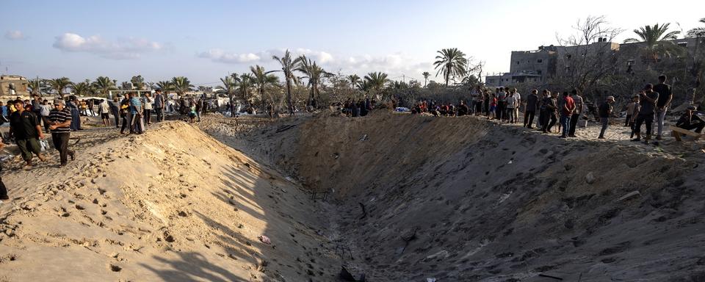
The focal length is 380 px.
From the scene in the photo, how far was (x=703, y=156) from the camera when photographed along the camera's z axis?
7.21m

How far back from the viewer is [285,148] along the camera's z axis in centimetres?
2327

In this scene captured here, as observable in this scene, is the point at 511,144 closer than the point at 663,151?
No

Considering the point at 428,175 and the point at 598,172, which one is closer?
the point at 598,172

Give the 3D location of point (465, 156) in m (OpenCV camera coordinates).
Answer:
(3.80, 0.51, 12.94)

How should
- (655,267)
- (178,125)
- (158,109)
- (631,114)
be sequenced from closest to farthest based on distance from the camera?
1. (655,267)
2. (631,114)
3. (178,125)
4. (158,109)

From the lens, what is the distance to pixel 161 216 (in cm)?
731

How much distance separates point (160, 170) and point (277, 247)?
12.0ft

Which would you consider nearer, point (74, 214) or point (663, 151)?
point (74, 214)

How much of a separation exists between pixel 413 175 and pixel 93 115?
22284 millimetres

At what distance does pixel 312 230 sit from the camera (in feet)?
37.3

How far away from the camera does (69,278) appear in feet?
14.4

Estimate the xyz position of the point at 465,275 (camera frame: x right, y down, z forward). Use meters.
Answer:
(2.03, 2.40, 6.87)

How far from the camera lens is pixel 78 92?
40.0 metres

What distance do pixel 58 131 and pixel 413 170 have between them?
11189 mm

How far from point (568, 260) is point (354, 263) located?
4.87 meters

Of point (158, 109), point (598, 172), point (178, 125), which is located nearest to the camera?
point (598, 172)

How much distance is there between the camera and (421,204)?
11180 mm

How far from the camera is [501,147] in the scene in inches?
465

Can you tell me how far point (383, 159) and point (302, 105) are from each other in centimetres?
2289

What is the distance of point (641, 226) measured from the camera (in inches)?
230

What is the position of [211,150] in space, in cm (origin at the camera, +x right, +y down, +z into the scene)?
(-553, 39, 1499)

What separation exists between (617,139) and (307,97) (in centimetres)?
3272
